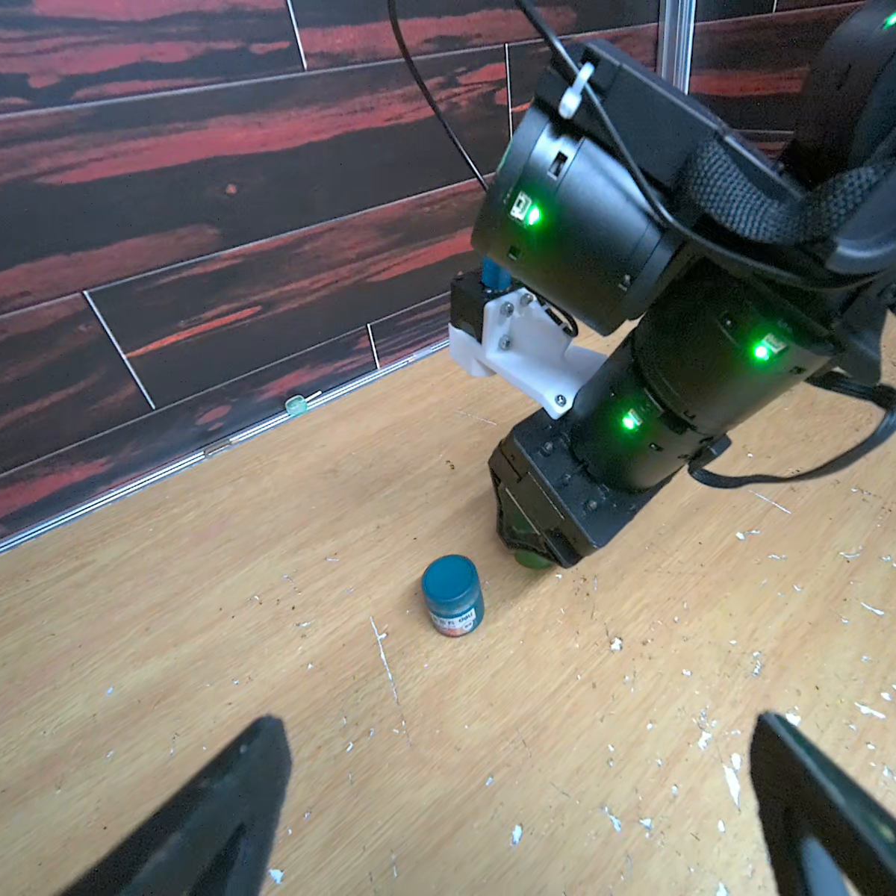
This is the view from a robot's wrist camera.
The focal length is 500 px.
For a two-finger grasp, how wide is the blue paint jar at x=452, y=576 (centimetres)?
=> 3.1 cm
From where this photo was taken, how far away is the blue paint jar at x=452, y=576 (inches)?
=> 11.3 in
